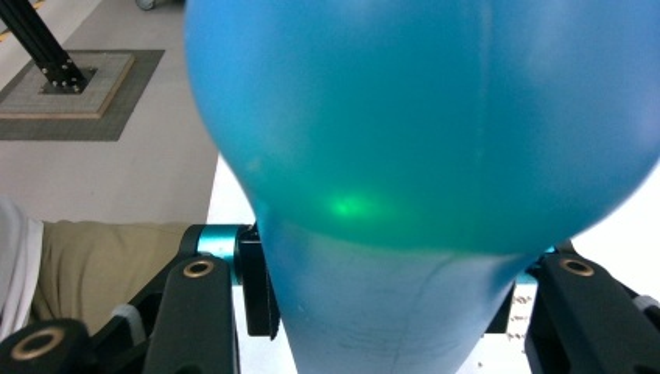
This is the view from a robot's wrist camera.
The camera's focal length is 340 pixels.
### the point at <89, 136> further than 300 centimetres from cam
No

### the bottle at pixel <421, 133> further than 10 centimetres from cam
No

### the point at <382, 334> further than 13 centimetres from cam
No

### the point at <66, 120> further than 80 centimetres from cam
Yes

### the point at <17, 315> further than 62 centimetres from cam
No

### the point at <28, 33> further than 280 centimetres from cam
No

